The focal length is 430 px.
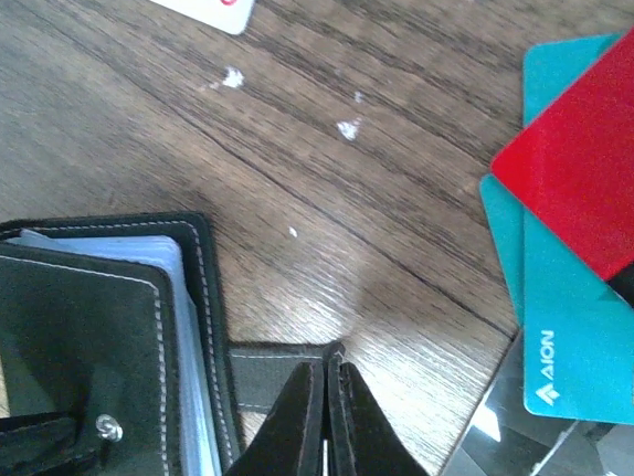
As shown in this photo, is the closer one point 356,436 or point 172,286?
point 356,436

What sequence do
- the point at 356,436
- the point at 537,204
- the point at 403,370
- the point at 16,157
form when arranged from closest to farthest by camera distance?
the point at 356,436
the point at 537,204
the point at 403,370
the point at 16,157

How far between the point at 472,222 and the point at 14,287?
0.413ft

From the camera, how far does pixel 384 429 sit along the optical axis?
65mm

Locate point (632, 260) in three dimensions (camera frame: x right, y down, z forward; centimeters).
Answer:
(6.8, 0.5, 9.1)

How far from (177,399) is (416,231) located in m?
0.075

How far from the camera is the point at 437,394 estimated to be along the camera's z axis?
11.5 cm

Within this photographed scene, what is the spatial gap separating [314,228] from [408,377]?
0.048 meters

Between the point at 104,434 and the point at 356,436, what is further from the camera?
the point at 104,434

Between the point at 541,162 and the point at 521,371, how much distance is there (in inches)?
2.01

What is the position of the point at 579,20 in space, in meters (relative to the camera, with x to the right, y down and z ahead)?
(0.054, -0.045, 0.088)

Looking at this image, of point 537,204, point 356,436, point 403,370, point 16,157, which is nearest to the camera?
point 356,436

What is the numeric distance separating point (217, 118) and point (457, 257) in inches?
2.83

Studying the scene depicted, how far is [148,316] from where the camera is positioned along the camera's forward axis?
105 mm

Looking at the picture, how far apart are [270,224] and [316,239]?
0.013 metres

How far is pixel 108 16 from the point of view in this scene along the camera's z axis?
0.382 feet

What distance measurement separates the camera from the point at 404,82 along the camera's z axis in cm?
10.0

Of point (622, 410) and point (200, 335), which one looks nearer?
point (622, 410)

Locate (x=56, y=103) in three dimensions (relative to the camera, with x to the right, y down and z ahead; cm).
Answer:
(-7.8, -4.0, 12.8)

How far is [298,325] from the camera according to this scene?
122 mm

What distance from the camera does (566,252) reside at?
0.096 meters

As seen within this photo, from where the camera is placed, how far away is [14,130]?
0.134m

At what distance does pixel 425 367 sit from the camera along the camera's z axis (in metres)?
0.115
